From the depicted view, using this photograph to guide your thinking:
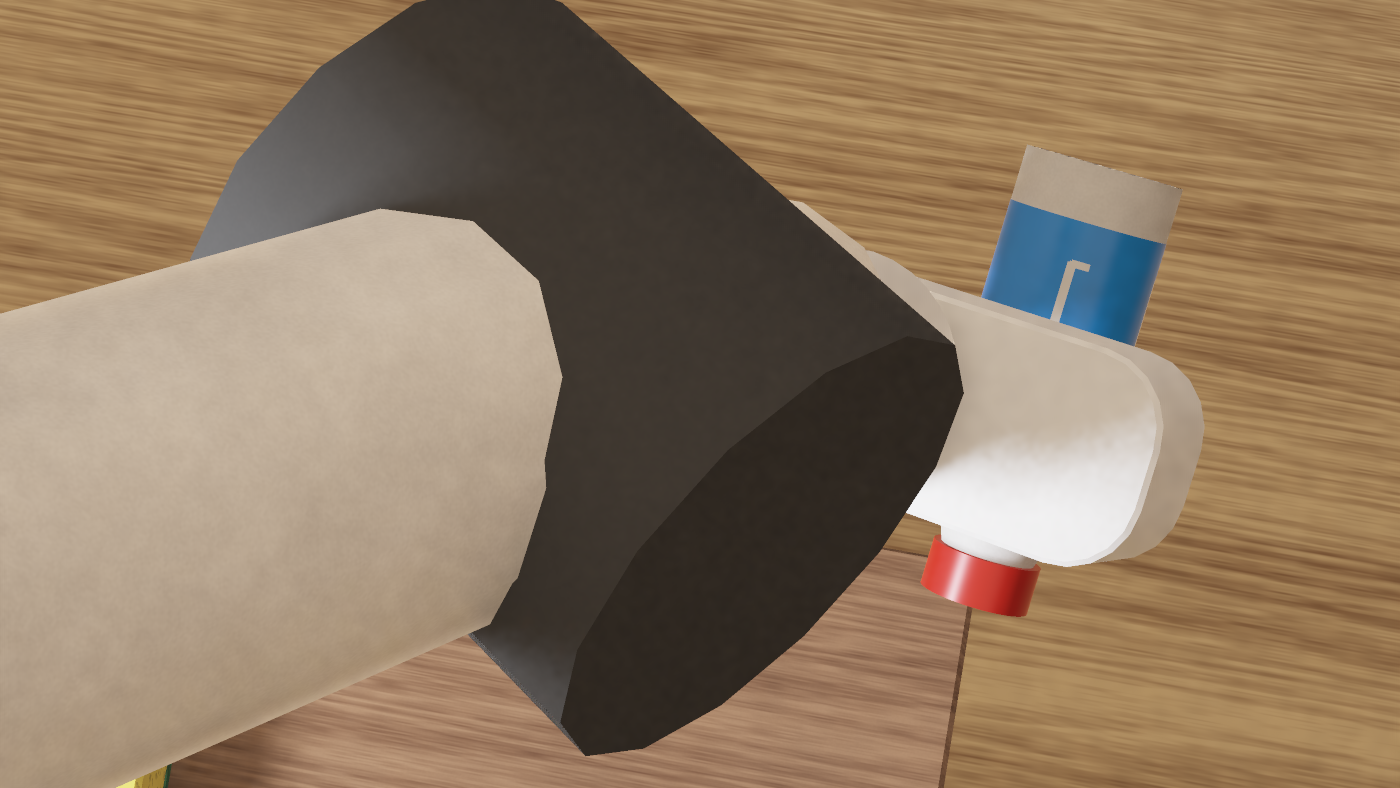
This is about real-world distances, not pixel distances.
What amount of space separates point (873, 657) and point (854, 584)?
30 millimetres

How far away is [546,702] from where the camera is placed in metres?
0.46

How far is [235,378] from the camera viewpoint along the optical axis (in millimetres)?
403

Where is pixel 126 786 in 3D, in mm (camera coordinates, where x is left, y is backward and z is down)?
(187, -876, 128)

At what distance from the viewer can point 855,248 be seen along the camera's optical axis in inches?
21.27

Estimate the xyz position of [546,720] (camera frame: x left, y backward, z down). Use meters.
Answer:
(0.054, -0.935, 0.114)

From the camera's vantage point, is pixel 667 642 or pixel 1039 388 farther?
pixel 1039 388

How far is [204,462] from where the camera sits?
39.4 centimetres

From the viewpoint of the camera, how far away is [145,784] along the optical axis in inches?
34.78

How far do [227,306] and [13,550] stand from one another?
6.2cm

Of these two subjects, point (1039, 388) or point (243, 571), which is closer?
point (243, 571)

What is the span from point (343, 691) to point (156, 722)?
0.55 m

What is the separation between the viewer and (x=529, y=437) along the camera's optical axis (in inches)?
17.22

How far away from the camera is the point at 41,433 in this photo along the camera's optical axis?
1.246 feet

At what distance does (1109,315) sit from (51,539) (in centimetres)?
38.2

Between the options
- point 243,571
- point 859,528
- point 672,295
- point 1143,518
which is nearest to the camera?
point 243,571

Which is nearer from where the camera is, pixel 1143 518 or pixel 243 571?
pixel 243 571

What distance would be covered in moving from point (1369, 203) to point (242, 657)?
5.744 feet

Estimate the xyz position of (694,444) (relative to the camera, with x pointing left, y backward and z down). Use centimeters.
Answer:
(0.1, -43.2, 0.8)

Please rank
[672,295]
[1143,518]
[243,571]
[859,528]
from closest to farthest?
[243,571]
[672,295]
[859,528]
[1143,518]

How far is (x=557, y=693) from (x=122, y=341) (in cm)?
10.0

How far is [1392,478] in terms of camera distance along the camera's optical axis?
6.279ft

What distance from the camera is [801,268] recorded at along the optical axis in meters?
0.46
